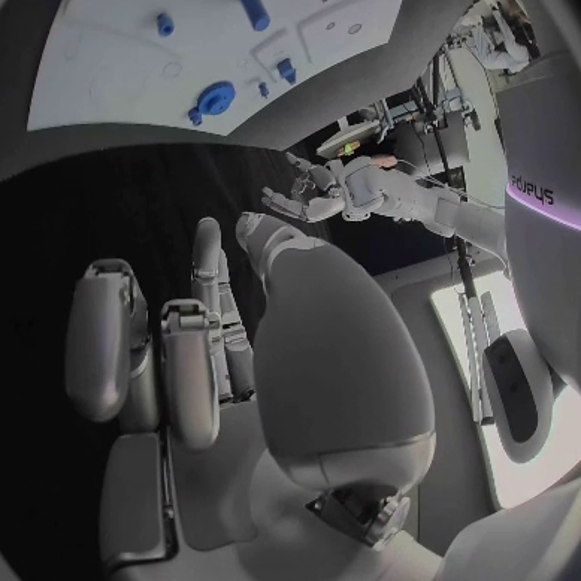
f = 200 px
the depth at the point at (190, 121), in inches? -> 10.4 inches
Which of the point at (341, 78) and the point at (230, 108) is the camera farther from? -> The point at (341, 78)
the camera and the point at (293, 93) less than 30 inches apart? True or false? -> True
